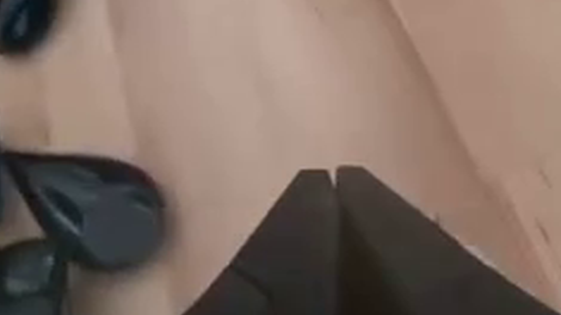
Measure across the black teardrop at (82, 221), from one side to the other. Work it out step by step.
Physical size ≈ 5.0 cm
Opposite edges: (81, 265), (86, 155)
Size in the image = √((86 - 81)² + (265 - 155)²) = 110 px
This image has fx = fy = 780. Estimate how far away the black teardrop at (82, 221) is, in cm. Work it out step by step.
Distance from the camera = focal length · physical size / size in the image = 780 · 5.0 / 110 = 35.5 cm
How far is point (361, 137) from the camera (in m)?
0.333
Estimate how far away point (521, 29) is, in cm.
33.1
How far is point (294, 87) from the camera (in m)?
0.359
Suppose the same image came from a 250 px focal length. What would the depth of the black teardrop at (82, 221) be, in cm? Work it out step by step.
Distance from the camera = focal length · physical size / size in the image = 250 · 5.0 / 110 = 11.4 cm
